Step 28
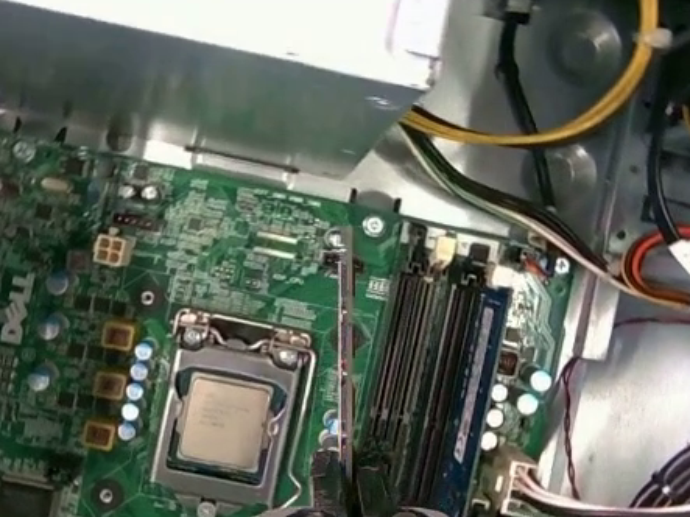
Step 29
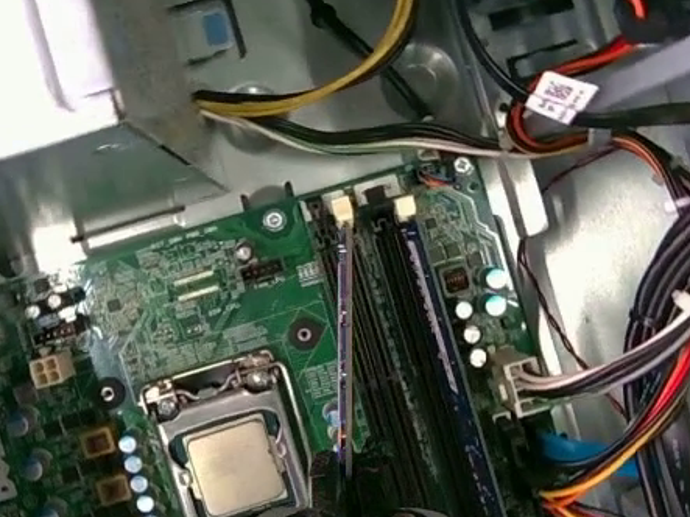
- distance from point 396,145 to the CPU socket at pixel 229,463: 13.0cm.
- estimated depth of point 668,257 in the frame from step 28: 20.5cm.
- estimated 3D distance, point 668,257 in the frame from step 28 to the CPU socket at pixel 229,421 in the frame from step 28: 16.0cm.
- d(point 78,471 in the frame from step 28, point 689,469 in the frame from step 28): 20.8cm.
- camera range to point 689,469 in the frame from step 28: 19.7cm.
